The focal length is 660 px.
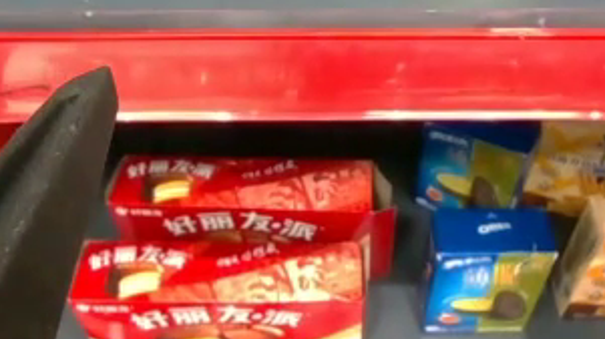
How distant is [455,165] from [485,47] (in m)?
0.32

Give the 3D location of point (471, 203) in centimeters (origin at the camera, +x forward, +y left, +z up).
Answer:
(63.3, -16.3, -3.2)

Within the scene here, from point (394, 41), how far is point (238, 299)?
296 mm

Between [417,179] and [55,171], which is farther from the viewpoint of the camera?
[417,179]

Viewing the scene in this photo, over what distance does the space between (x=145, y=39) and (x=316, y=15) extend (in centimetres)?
7.5

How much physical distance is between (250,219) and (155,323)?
112 millimetres

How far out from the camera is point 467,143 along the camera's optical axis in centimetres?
57.8

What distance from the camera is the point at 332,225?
536 millimetres

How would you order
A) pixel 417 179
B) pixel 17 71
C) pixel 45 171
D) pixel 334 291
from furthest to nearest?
pixel 417 179 > pixel 334 291 > pixel 17 71 > pixel 45 171

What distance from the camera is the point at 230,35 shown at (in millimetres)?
283

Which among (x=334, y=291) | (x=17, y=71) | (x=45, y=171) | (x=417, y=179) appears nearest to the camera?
(x=45, y=171)

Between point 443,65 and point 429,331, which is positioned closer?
point 443,65

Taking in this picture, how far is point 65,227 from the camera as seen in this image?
0.10 meters

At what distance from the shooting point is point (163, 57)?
28.6cm

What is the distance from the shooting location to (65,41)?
283 millimetres

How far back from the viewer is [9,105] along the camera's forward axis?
292 mm

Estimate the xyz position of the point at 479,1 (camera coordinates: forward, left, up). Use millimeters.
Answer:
(292, -81, 77)

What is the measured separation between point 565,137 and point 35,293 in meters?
0.55

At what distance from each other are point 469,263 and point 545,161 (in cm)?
12.6

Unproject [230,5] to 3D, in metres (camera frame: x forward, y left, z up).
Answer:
(0.288, 0.032, 0.073)

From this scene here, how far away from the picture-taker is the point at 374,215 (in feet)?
1.80

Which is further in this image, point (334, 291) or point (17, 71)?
point (334, 291)

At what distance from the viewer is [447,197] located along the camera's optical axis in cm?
64.0
